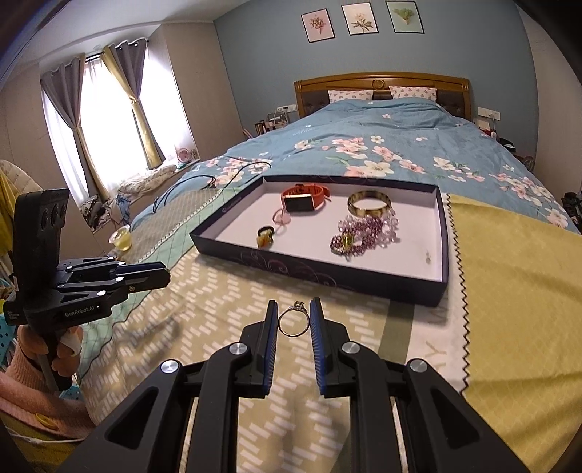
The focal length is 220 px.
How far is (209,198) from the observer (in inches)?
17.60

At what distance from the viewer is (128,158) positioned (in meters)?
1.83

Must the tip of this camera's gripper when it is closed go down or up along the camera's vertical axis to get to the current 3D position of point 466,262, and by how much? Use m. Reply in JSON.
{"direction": "up", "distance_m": 0.026}

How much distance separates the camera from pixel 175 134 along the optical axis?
2.15 m

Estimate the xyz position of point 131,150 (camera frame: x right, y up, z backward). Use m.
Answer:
(-1.792, 1.140, -1.829)

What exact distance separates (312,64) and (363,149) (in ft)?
6.34

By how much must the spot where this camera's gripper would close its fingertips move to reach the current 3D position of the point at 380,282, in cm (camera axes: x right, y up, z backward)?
(7.0, 1.2, -4.1)

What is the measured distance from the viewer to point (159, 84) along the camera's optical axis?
5.526 ft

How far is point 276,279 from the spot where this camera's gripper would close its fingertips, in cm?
9.9

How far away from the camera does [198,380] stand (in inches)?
2.60

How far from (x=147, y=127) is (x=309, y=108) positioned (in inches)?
71.31

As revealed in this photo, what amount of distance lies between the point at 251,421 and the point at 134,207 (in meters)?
2.24

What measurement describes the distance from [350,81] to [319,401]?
2.37m

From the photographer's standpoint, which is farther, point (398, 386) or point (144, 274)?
point (144, 274)

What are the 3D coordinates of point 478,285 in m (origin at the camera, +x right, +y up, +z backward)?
(0.180, -0.032, -0.158)

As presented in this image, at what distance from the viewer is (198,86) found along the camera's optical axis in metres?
1.90

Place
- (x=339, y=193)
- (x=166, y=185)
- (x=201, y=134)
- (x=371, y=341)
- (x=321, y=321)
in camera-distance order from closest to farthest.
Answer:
(x=321, y=321), (x=371, y=341), (x=339, y=193), (x=166, y=185), (x=201, y=134)

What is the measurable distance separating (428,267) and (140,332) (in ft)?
1.03

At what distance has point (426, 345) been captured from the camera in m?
0.14

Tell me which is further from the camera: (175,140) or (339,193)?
(175,140)

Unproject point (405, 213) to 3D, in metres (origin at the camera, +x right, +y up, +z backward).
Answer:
(0.152, 0.052, -0.268)

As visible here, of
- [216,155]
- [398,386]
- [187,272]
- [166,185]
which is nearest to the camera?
[398,386]

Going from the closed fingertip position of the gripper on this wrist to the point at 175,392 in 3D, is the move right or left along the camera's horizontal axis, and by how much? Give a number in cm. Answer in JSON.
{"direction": "left", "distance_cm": 3.9}

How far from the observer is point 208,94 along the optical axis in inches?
80.77

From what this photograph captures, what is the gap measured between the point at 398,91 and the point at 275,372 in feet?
7.13

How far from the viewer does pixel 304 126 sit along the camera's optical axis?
4.582 ft

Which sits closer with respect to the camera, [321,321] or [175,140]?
[321,321]
